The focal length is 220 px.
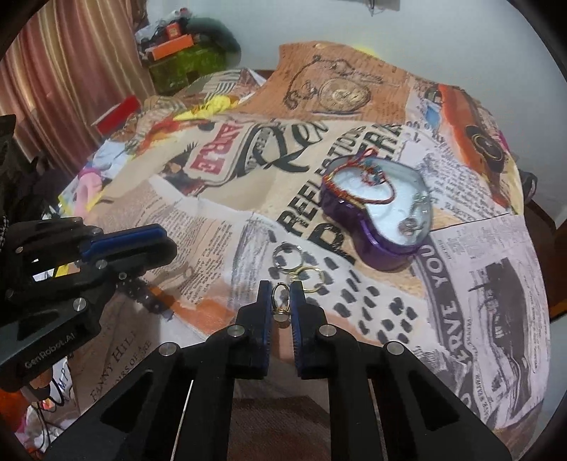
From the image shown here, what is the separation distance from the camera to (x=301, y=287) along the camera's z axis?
11.3cm

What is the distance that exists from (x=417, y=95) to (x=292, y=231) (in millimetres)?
551

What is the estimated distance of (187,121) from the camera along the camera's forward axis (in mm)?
324

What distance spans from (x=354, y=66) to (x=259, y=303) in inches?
25.42

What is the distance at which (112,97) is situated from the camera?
106.7cm

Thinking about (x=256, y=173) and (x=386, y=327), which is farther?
(x=256, y=173)

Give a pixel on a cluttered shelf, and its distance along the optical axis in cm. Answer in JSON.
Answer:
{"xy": [184, 60], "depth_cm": 101.6}

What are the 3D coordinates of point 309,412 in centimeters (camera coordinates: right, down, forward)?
(1.7, 9.1, 8.3)

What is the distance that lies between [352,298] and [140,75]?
1951 millimetres

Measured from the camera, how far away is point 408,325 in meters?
0.126

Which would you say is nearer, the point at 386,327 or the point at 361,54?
the point at 386,327

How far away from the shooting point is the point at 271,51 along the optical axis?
3.750 feet

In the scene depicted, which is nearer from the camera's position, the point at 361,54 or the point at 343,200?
the point at 343,200

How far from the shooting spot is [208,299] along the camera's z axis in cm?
13.7

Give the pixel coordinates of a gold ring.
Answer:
(281, 299)

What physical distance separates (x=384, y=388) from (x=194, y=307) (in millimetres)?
121

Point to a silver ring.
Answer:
(285, 255)

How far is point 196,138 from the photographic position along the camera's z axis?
28.4 cm

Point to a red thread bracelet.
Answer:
(368, 177)

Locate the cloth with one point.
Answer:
(478,283)

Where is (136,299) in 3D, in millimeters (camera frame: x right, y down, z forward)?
(-109, 51, 141)

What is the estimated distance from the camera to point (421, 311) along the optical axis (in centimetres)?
13.0

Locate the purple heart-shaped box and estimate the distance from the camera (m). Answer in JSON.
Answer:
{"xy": [375, 244], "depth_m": 0.142}
